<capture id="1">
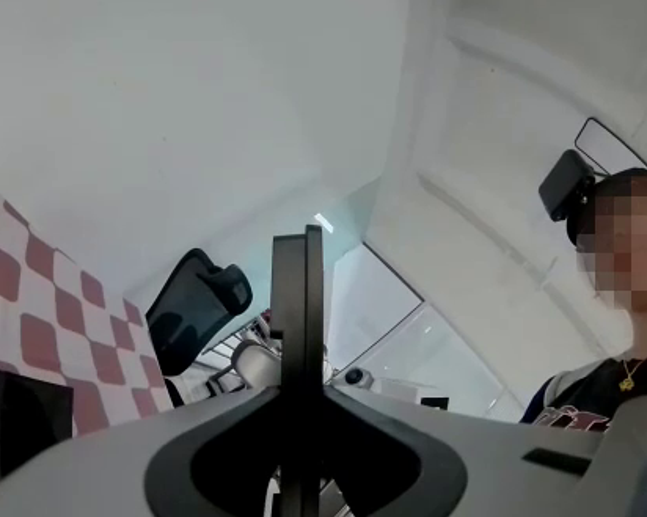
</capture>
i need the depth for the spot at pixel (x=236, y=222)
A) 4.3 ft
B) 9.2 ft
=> A) 4.3 ft
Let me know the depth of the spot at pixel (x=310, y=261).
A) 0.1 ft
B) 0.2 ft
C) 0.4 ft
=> C) 0.4 ft
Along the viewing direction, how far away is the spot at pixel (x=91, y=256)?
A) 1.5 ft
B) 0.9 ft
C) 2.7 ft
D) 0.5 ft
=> C) 2.7 ft
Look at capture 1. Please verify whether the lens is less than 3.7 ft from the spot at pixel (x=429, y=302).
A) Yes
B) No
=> B) No
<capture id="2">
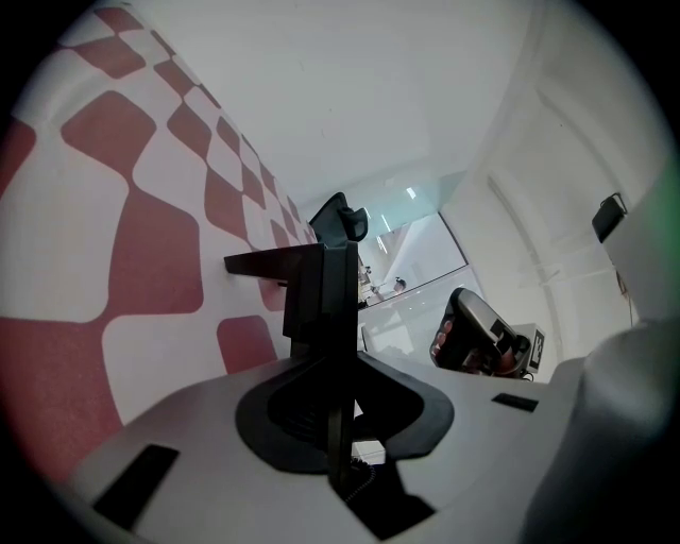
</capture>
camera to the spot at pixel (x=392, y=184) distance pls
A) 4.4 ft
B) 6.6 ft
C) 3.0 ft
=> A) 4.4 ft
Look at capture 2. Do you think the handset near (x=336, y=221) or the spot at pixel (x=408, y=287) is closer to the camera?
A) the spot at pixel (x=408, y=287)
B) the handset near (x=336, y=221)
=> B) the handset near (x=336, y=221)
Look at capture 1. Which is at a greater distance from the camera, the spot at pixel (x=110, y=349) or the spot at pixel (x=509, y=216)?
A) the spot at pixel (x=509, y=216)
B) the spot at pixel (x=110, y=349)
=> A) the spot at pixel (x=509, y=216)
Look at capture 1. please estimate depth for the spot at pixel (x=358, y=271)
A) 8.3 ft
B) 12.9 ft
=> A) 8.3 ft
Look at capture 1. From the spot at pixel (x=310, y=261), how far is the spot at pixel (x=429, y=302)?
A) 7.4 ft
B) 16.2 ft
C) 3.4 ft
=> A) 7.4 ft
